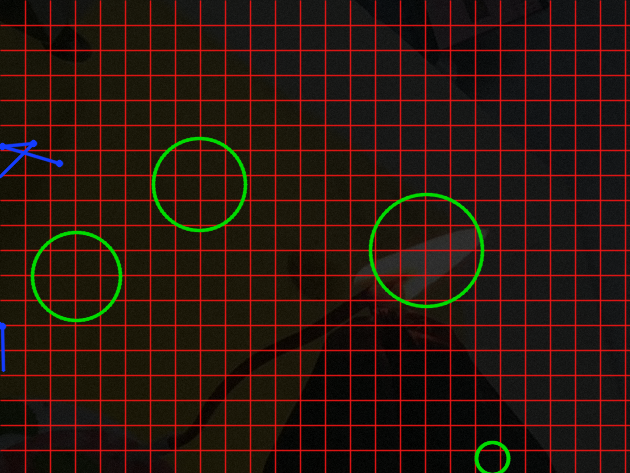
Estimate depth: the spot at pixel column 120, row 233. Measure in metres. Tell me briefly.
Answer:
0.305 m or so.
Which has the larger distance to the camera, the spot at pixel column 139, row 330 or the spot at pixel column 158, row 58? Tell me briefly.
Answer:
The spot at pixel column 158, row 58, by depth.
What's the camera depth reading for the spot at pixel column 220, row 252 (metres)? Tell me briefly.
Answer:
It's about 0.343 m away.
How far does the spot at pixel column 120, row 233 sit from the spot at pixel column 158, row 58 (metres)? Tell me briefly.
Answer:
Estimated: 0.140 m.
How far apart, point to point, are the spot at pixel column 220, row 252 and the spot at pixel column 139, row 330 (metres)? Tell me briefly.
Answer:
Somewhere around 0.076 m.
